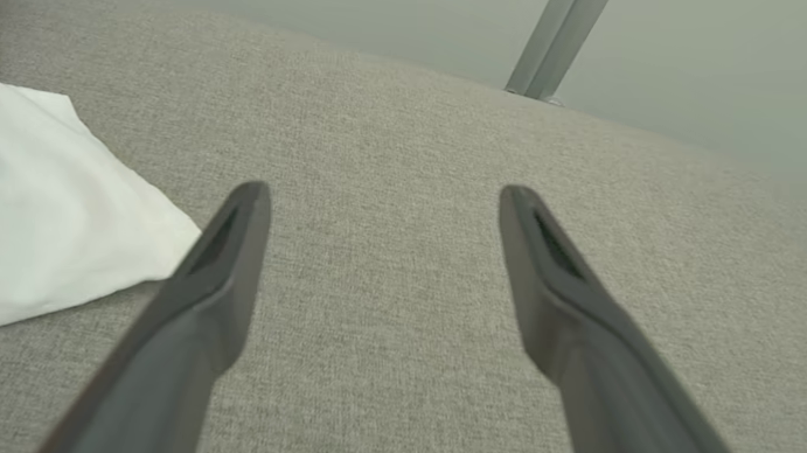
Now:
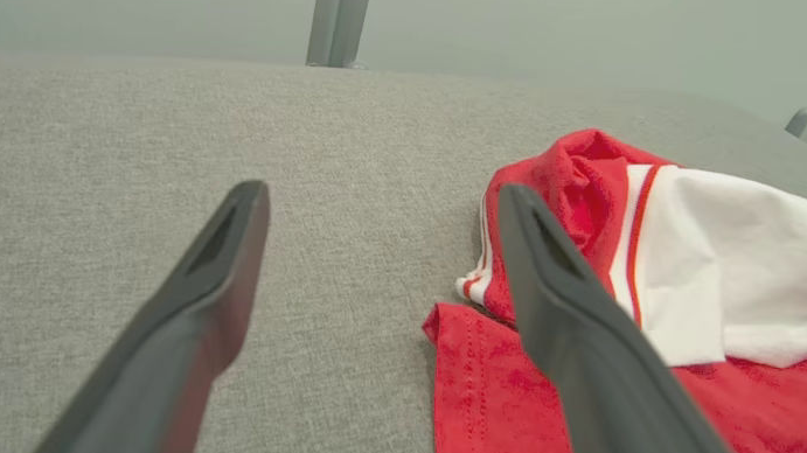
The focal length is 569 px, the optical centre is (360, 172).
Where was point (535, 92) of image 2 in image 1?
[769, 181]
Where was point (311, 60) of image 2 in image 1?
[511, 86]
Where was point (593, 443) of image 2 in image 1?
on the gripper
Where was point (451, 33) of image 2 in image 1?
[658, 90]
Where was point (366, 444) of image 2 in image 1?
out of view
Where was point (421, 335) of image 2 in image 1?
hidden
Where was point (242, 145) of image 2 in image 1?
[504, 175]
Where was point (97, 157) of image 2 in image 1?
[384, 157]
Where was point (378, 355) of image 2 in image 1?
hidden
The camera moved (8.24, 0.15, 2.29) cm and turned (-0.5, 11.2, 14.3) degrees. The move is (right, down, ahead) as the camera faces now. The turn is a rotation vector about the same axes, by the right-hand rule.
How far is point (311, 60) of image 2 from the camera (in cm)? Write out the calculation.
In image 1: (511, 86)
Lens distortion: small
Corrected for the turn = (511, 86) rotated by (0.5, -11.2, -14.3) degrees = (372, 63)
Parallax in x = 372 − 311 = 61 px
Pixels from centre = 372 − 360 = 12 px
Depth = (focal length × move right − pixels from centre × move ahead) ÷ parallax = (569 × 8.24 − 12 × 2.29) ÷ 61 = (4688.56 − 27.48) ÷ 61 = 4661.08 ÷ 61 = 76.4 cm
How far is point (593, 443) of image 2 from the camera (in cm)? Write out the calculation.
In image 1: it moves with the camera, so can't triangulate
Depth ≈ 6.8 cm
